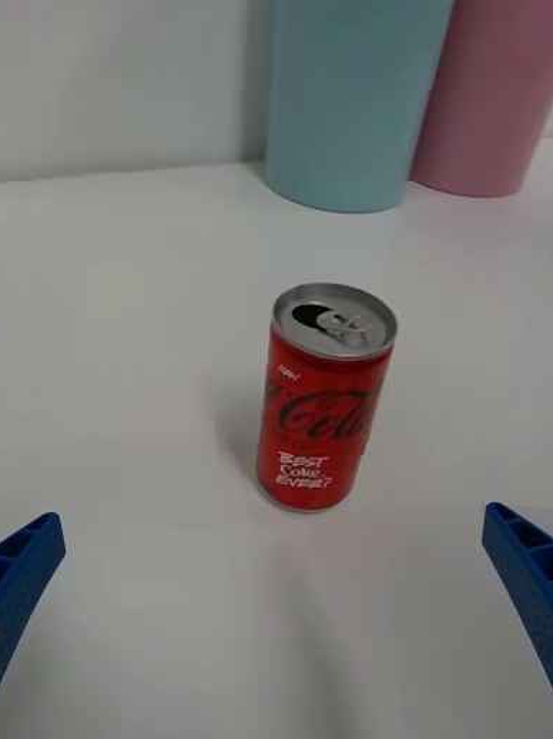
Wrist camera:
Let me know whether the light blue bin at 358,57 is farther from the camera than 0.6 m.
no
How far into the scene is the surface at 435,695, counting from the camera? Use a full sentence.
The camera depth at the surface at 435,695 is 0.206 m.
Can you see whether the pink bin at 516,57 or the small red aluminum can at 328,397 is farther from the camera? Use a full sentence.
Measured from the camera, the farther of the pink bin at 516,57 and the small red aluminum can at 328,397 is the pink bin.
